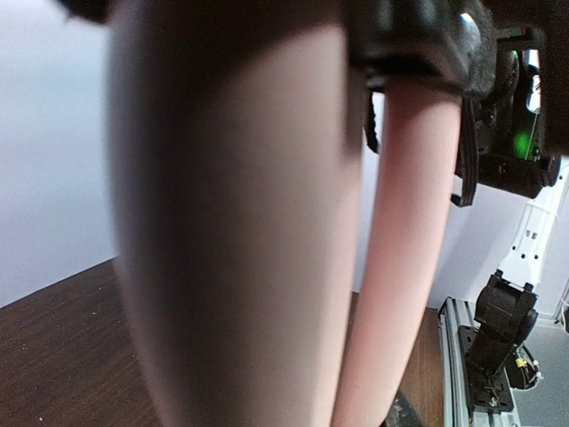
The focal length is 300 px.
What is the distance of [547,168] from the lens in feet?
0.447

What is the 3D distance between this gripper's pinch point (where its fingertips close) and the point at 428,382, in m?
0.346

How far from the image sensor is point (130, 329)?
391mm

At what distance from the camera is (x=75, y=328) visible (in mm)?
358

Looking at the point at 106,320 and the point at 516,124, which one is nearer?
the point at 516,124

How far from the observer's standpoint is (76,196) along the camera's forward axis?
0.511m

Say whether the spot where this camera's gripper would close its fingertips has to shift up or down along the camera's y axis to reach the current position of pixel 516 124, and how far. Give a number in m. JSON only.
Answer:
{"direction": "up", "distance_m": 0.114}

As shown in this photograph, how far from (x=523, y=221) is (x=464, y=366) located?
0.217 meters

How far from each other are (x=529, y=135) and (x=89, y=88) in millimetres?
705

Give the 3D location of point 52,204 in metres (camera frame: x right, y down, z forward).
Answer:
(-0.475, -0.035, 0.458)

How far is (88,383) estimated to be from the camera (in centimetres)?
27.2

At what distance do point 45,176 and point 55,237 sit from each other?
12.5 centimetres

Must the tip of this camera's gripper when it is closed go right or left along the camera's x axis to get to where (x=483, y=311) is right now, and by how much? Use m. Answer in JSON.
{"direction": "right", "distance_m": 0.249}

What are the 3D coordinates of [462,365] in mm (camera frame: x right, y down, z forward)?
(244, 206, 350)

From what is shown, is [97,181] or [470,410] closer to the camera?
[470,410]

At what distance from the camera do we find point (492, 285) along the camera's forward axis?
0.322 m

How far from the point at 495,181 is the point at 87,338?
513 mm

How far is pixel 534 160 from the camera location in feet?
0.461

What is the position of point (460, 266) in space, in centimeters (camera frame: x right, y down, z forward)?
(34.7, 9.1, 54.7)

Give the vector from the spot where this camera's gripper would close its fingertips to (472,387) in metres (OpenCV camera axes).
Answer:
(0.236, 0.166, 0.211)

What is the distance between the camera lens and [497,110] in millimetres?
128

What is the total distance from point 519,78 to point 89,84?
69.4cm

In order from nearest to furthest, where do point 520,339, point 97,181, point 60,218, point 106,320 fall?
point 520,339, point 106,320, point 60,218, point 97,181

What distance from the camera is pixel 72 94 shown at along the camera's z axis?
1.476 ft

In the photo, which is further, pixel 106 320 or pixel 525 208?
pixel 106 320

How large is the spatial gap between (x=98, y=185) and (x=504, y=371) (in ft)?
2.745

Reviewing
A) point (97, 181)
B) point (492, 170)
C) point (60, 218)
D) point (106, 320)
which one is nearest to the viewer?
point (492, 170)
